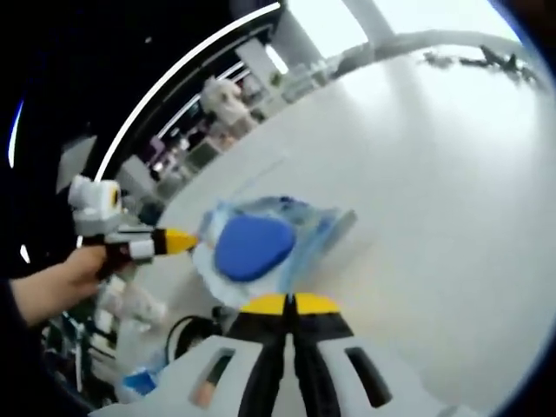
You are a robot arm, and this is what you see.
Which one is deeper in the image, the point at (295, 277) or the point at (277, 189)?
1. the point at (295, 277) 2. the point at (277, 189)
2
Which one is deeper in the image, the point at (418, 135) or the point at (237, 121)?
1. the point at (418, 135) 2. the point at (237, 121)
2
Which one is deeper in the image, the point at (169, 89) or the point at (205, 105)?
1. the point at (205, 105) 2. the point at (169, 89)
2
